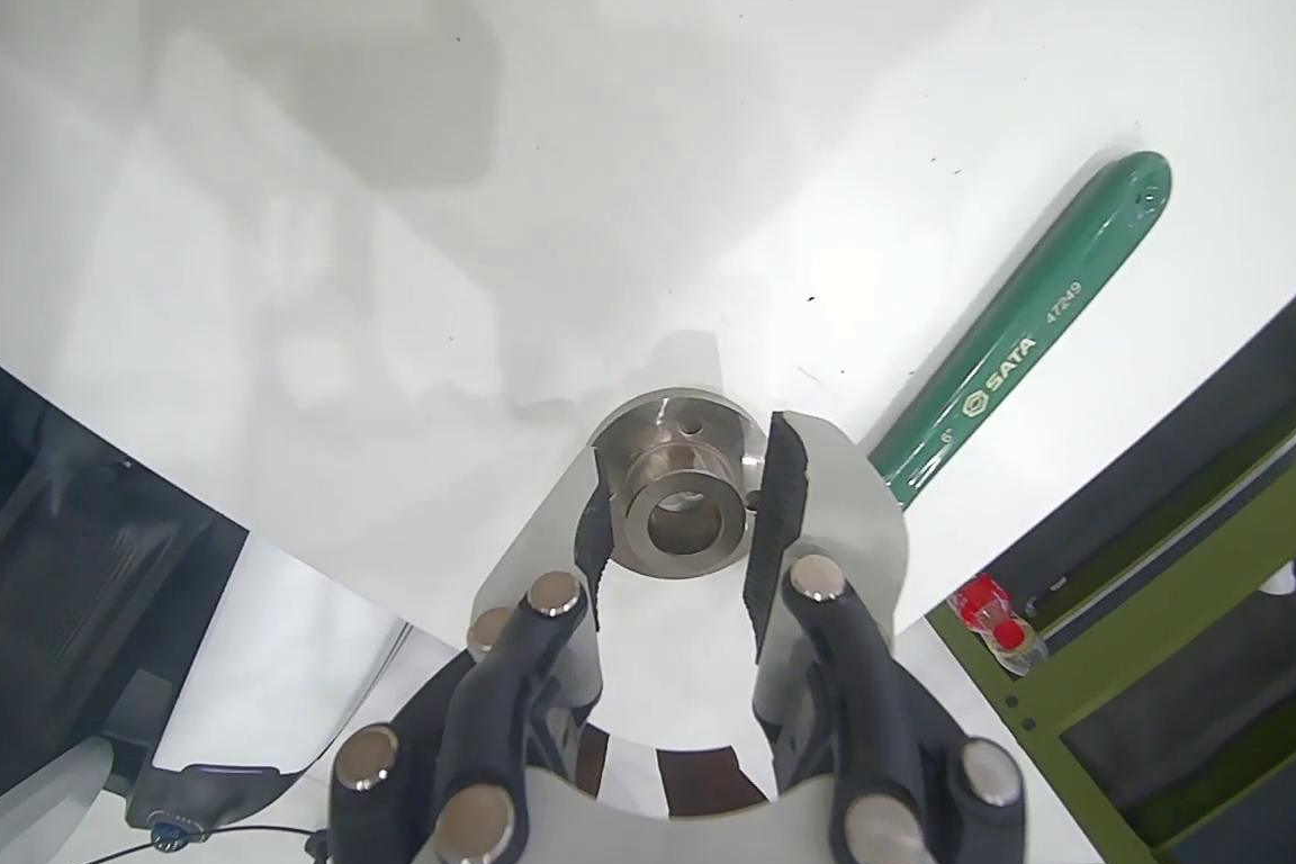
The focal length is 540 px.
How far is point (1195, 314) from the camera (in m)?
0.149
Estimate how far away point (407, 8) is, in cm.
10.7
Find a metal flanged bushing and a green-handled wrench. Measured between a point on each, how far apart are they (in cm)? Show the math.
Metal flanged bushing: at (684, 456), depth ~ 12.1 cm
Green-handled wrench: at (1109, 216), depth ~ 12.1 cm
Offset across the image ~ 11.9 cm
Depth offset = 12.1 - 12.1 = 0.0 cm
Straight-line distance = sqrt(offset across the image**2 + depth offset**2) = sqrt(11.9**2 + 0.0**2) = 11.9 cm
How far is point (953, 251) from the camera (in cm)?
13.7
